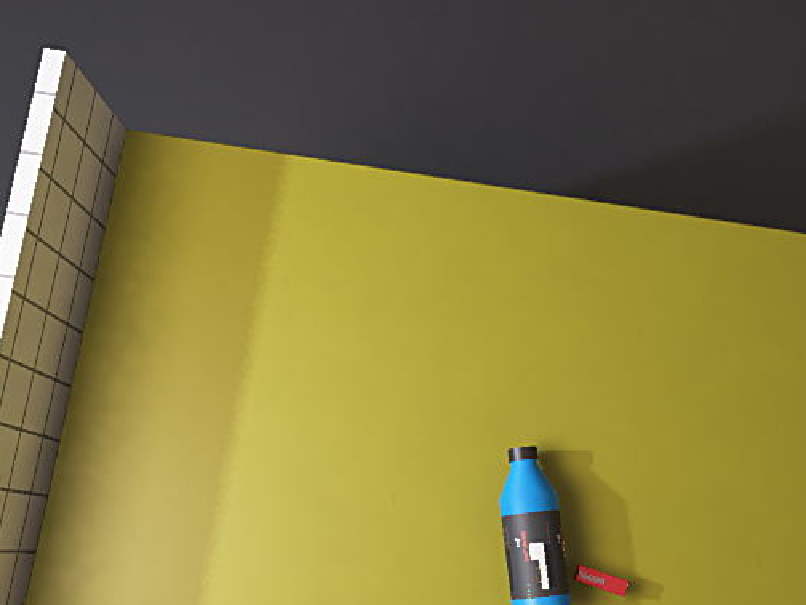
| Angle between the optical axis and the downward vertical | 13° |
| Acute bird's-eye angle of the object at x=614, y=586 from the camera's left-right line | 19° |
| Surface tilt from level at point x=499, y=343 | 0° |
